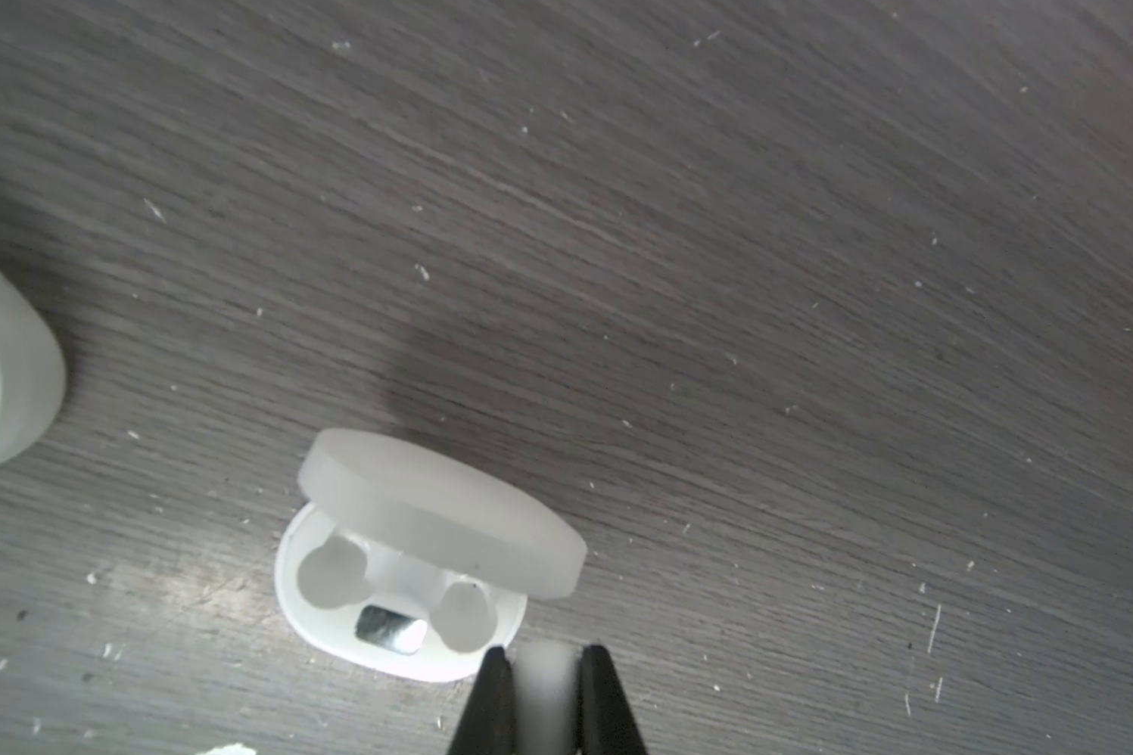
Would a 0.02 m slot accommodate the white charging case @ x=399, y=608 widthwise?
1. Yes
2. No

2.

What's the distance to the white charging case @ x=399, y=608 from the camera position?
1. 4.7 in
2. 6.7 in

1.

